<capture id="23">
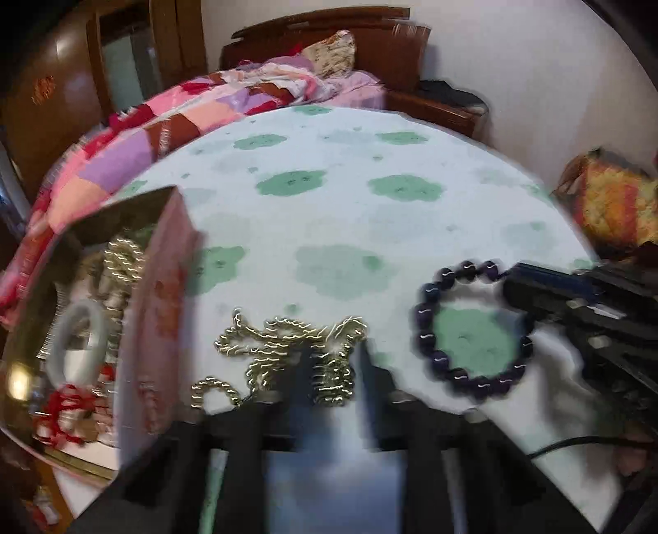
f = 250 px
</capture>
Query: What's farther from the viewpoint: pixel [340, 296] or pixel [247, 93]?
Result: pixel [247, 93]
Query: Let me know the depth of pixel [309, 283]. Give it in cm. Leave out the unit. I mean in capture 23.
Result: 15.4
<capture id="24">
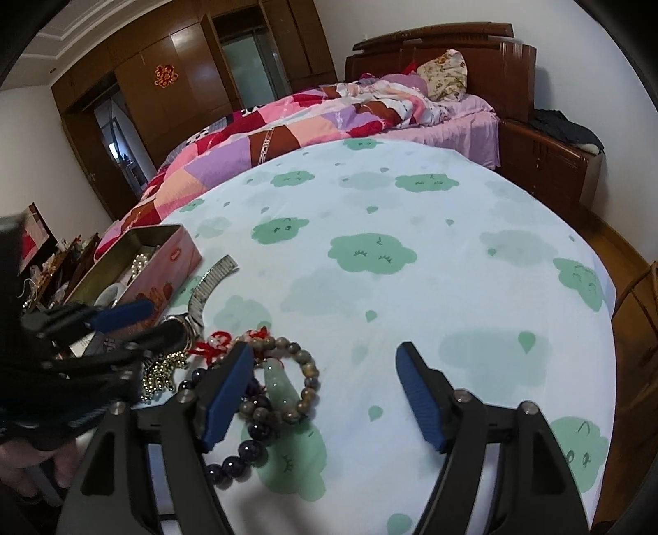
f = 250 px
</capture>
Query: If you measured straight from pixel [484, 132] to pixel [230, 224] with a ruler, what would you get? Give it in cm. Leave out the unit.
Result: 122.6
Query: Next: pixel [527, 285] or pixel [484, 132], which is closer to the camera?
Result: pixel [527, 285]
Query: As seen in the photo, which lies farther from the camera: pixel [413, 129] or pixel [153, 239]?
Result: pixel [413, 129]
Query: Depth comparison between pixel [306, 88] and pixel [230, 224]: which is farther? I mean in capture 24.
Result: pixel [306, 88]
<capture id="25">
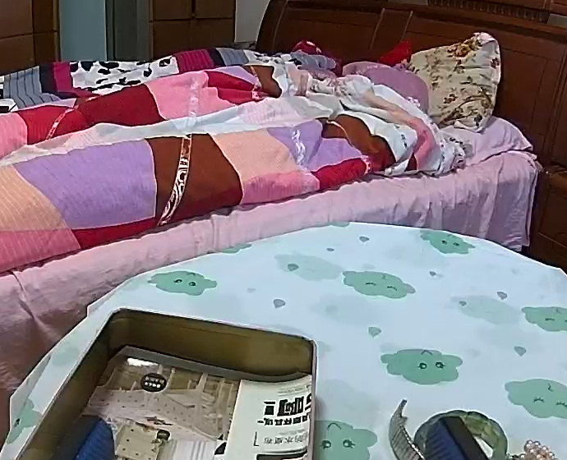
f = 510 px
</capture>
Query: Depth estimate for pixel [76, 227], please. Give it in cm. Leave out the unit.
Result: 81.9
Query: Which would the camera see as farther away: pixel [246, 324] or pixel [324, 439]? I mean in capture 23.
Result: pixel [246, 324]
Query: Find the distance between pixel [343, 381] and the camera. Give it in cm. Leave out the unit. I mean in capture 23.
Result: 11.6
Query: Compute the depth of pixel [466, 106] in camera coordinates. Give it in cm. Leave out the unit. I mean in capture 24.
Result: 90.1
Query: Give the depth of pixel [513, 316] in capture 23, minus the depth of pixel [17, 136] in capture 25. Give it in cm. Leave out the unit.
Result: -84.9
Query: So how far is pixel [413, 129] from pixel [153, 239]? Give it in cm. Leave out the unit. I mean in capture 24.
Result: 102.9
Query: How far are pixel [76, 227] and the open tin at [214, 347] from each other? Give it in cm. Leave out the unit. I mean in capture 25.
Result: 56.4
